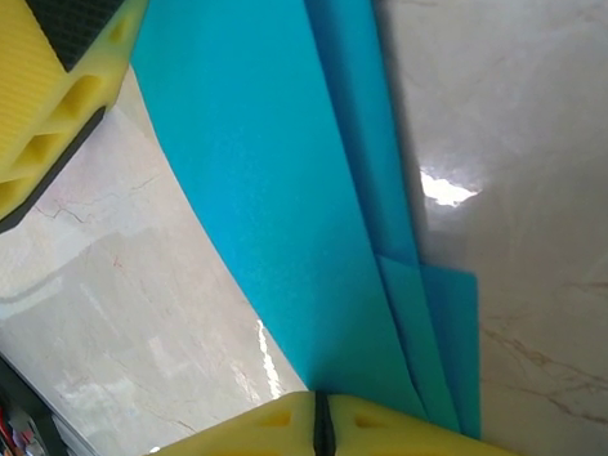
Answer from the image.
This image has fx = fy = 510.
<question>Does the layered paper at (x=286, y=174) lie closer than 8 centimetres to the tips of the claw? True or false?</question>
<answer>true</answer>
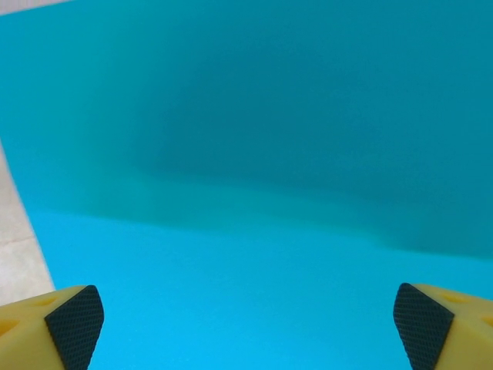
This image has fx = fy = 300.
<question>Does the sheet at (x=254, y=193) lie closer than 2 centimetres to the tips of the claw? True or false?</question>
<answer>false</answer>
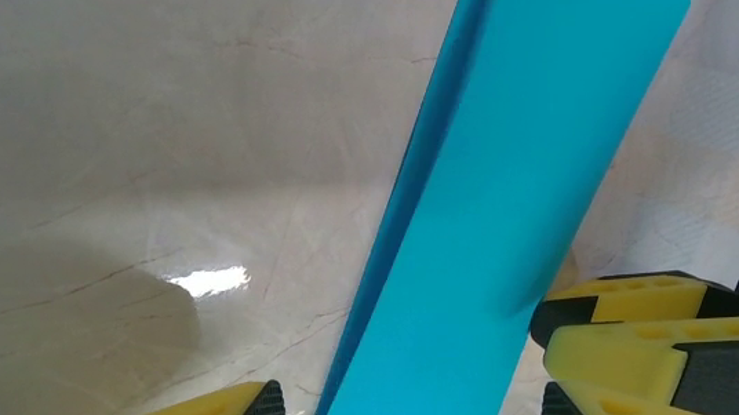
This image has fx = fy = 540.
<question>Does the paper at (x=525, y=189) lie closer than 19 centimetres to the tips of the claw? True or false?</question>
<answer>true</answer>
